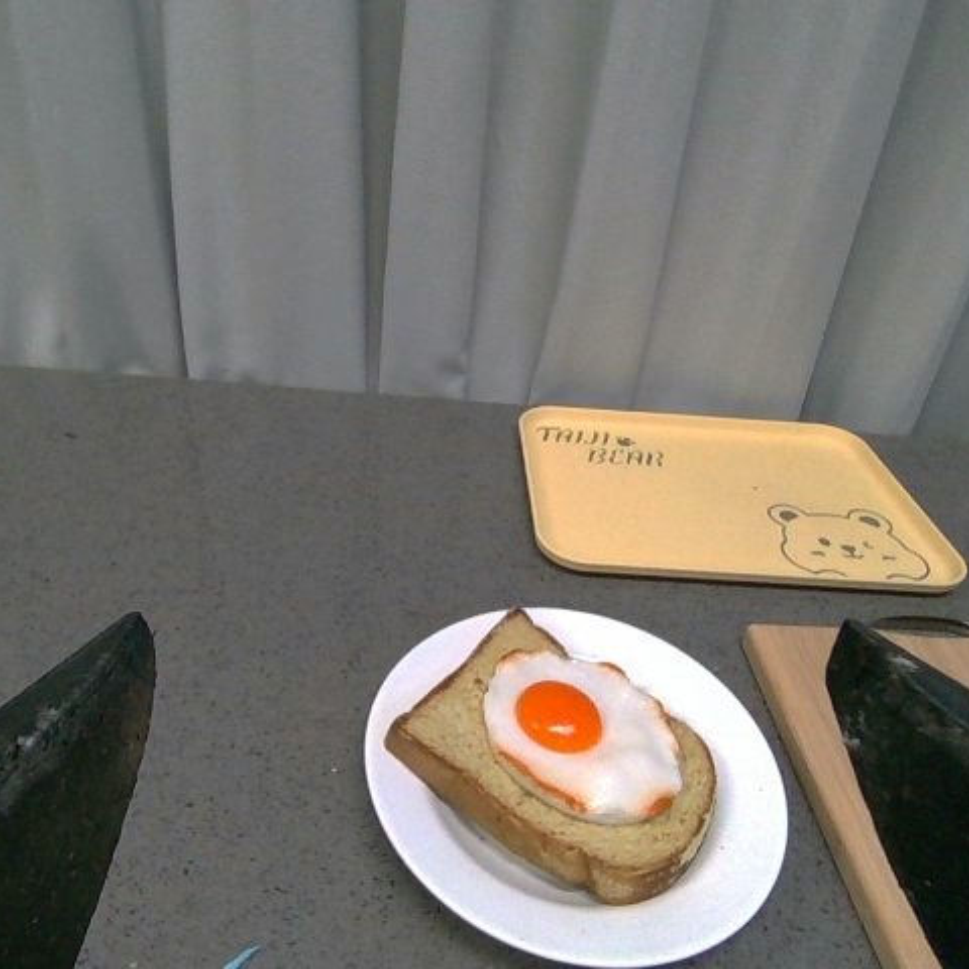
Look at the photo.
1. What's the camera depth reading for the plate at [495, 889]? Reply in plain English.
In camera coordinates, the plate at [495, 889] has a depth of 0.334m.
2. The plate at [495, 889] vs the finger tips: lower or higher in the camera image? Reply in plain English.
In the camera image, the plate at [495, 889] appears lower than the finger tips.
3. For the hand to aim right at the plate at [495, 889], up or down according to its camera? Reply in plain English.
In the wrist camera frame, the gripper points at the plate at [495, 889] by going down.
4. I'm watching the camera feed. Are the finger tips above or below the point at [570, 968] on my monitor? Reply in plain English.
In the picture, the finger tips are above the point at [570, 968].
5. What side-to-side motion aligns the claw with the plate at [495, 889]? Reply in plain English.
Seen from the wrist camera, the plate at [495, 889] is offset from the fingertips by 0.025m to the right.
